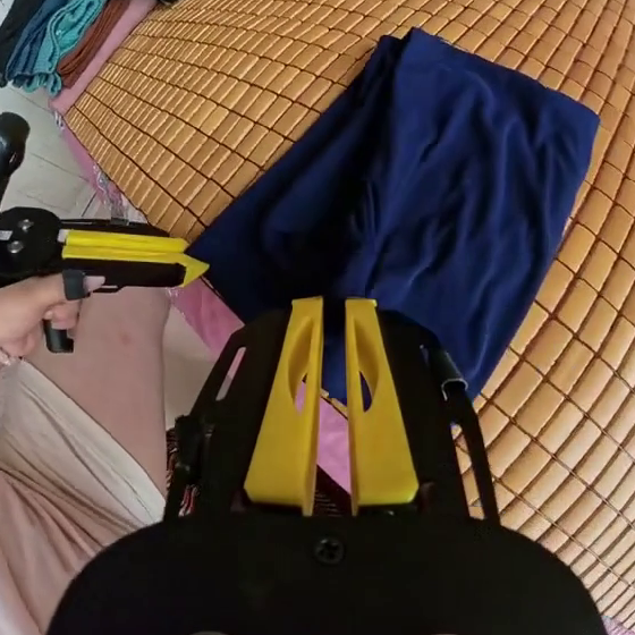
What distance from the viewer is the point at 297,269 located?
0.193 metres

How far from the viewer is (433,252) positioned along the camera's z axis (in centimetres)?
16.9

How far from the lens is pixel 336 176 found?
0.193 meters

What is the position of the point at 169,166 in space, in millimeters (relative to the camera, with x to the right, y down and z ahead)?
(-129, -128, 241)

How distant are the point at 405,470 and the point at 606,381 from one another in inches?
6.49

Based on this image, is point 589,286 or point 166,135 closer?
point 589,286

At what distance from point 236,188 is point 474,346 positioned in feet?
0.622

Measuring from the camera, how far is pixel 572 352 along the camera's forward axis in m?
0.146

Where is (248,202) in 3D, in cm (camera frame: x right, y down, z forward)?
(-4.8, -7.9, 20.8)

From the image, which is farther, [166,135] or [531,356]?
[166,135]

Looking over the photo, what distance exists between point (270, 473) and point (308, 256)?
5.73 inches

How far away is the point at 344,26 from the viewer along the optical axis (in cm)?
22.2

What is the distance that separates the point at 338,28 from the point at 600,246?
285 millimetres

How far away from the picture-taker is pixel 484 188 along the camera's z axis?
0.165m

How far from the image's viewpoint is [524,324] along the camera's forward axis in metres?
0.158

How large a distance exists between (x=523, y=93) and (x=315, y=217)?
0.576 feet

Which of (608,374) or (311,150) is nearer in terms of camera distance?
(608,374)

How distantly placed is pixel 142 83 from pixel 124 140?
91 mm

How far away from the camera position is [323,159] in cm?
19.5

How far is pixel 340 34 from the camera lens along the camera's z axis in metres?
0.221

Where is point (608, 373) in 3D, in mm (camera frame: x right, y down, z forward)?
(168, 35, 137)
